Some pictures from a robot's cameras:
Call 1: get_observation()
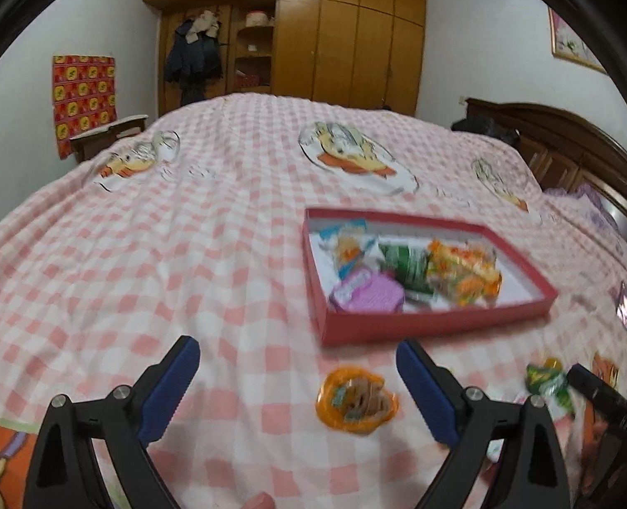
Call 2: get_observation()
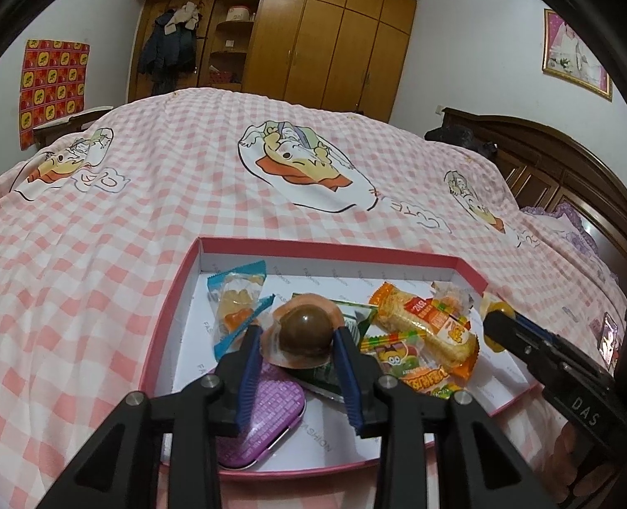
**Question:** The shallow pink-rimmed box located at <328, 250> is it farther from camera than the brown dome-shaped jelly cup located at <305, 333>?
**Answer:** yes

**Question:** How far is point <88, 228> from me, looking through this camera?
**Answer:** 184 millimetres

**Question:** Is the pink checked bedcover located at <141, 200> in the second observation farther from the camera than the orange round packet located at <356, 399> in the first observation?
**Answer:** yes

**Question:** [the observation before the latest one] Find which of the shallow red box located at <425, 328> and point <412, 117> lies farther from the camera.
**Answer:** point <412, 117>

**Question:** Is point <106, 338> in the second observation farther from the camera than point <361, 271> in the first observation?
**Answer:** no

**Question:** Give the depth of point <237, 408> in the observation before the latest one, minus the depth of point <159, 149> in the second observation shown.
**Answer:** -243 millimetres

